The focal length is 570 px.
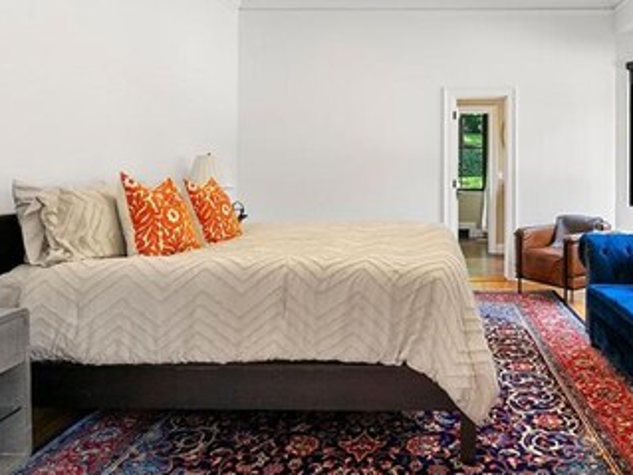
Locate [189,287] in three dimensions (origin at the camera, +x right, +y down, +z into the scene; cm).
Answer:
(-49, 19, 250)

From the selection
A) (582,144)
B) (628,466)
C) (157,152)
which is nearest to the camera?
(628,466)

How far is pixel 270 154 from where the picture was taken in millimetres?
6045

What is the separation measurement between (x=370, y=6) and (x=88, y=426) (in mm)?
4436

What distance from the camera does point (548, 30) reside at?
17.5 feet

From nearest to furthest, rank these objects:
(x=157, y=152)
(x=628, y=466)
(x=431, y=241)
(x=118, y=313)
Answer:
(x=628, y=466)
(x=118, y=313)
(x=431, y=241)
(x=157, y=152)

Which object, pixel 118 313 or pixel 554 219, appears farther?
pixel 554 219

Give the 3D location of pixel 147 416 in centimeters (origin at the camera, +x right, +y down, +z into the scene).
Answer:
(-76, 82, 301)

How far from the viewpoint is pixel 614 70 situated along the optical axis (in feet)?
17.2

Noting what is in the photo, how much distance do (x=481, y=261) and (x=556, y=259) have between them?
2.22 meters

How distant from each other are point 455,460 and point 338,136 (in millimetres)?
4057

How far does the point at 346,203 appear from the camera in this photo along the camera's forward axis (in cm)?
595

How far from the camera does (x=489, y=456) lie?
7.68 feet

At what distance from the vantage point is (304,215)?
6051 mm

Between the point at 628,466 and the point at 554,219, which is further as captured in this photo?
the point at 554,219

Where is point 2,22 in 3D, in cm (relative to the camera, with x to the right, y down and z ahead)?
(-145, -103, 292)

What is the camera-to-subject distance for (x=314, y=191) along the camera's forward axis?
6.00 metres

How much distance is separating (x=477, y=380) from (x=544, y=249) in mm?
3225

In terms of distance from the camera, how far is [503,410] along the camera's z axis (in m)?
2.73

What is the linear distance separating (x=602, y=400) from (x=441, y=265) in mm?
1224

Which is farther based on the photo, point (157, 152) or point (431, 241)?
point (157, 152)

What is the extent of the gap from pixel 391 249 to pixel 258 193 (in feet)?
11.3

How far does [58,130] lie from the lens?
3.35 metres
